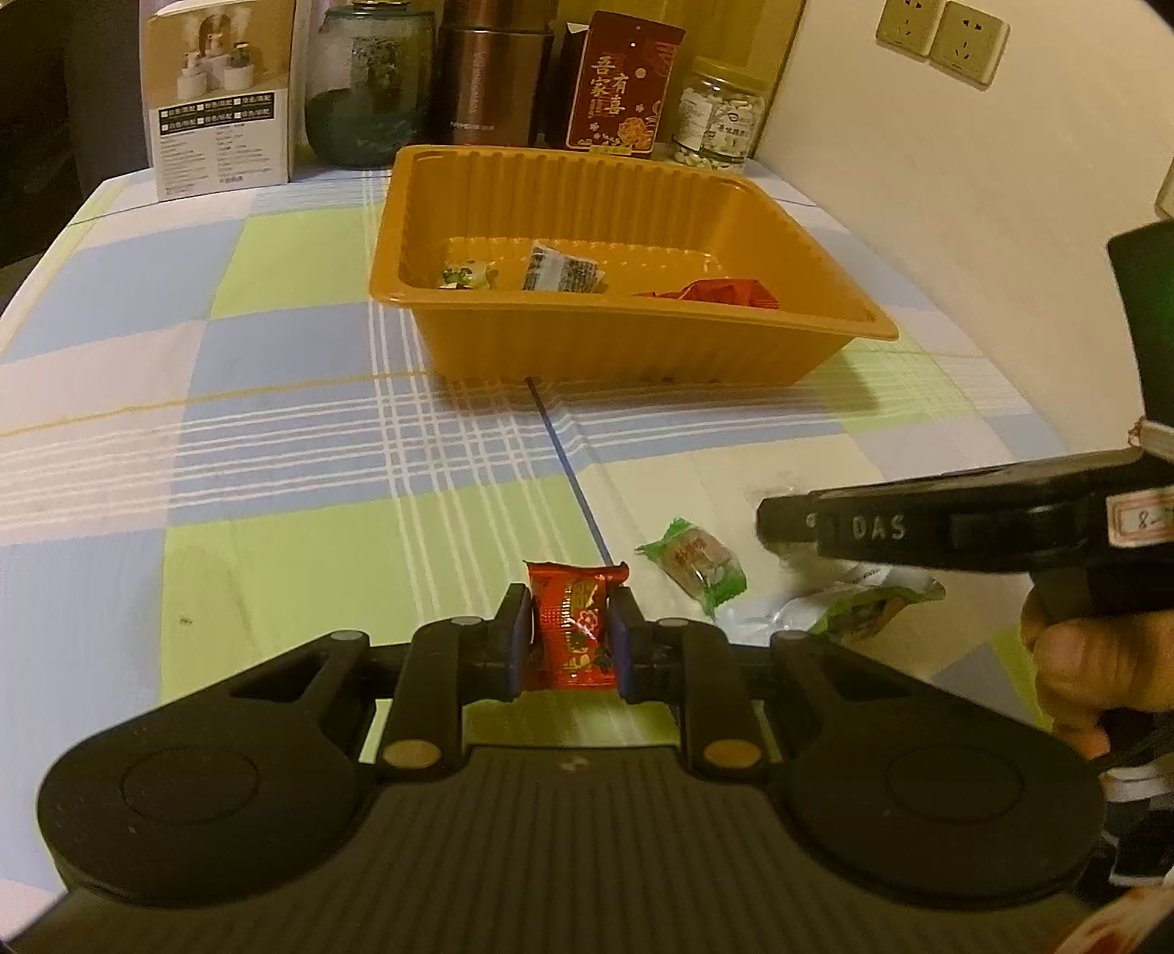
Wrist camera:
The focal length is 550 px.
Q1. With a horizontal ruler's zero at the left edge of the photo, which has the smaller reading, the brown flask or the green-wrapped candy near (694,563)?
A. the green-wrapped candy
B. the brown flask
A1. B. the brown flask

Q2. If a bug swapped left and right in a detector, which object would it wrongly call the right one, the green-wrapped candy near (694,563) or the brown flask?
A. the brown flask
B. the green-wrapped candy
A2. A. the brown flask

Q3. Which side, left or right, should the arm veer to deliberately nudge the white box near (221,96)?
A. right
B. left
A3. B. left

